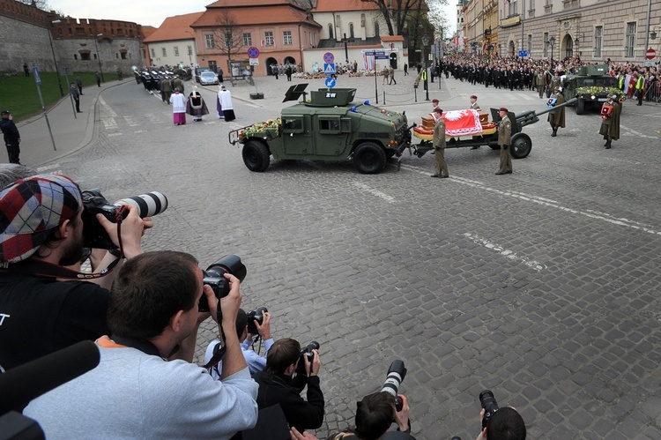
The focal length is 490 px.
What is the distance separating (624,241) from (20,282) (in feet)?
26.2

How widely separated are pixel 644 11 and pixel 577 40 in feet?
28.9

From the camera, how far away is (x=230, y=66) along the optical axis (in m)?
44.7

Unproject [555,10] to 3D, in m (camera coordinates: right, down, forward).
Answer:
(19.21, -17.90, 41.72)

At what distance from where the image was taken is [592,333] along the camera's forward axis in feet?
17.1

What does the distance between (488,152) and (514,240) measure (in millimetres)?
7541

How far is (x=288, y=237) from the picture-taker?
838 centimetres

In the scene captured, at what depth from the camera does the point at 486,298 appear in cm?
604

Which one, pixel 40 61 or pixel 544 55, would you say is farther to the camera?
pixel 40 61

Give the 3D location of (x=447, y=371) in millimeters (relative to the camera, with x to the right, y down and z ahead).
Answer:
(1134, 1473, 4750)

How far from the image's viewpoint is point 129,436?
5.22ft

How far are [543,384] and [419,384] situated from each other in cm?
112

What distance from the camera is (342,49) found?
188 feet

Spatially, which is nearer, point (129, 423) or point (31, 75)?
point (129, 423)

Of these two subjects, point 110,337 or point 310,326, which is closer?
point 110,337

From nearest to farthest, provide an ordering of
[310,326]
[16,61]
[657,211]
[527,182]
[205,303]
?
[205,303], [310,326], [657,211], [527,182], [16,61]

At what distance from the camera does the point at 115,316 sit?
5.85 feet

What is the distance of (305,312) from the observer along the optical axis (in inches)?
234

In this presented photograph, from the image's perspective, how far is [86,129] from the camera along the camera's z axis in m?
22.8

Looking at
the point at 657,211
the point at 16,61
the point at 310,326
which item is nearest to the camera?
the point at 310,326

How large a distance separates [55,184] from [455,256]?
597 cm

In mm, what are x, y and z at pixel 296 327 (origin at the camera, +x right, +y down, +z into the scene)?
(-390, 1235, 5617)

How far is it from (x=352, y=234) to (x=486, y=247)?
2.19 metres
